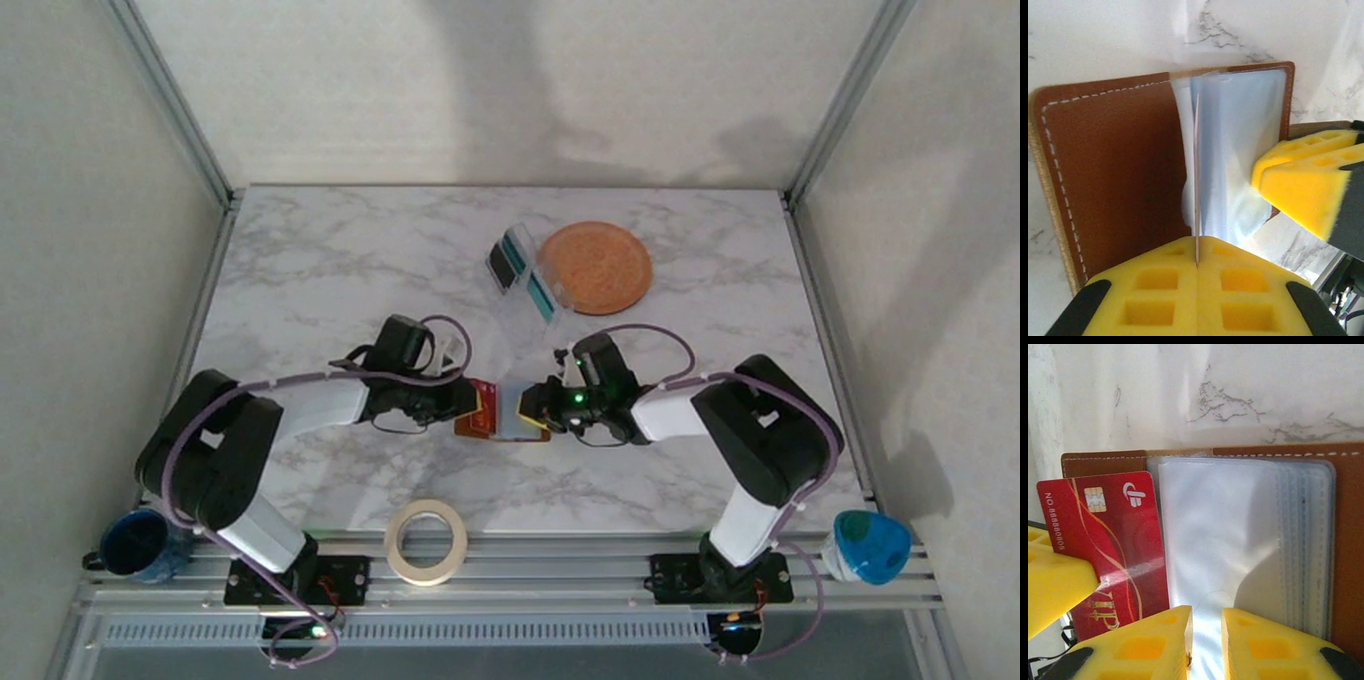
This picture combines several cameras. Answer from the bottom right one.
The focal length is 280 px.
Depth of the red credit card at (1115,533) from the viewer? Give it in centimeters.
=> Approx. 12.5 centimeters
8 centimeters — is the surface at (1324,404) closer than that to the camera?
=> Yes
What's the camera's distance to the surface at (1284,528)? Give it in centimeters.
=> Approx. 6.9 centimeters
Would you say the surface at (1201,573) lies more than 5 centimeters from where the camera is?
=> Yes
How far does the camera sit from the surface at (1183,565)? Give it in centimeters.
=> Approx. 10.6 centimeters
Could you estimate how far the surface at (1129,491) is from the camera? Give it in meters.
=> Approx. 0.118 meters
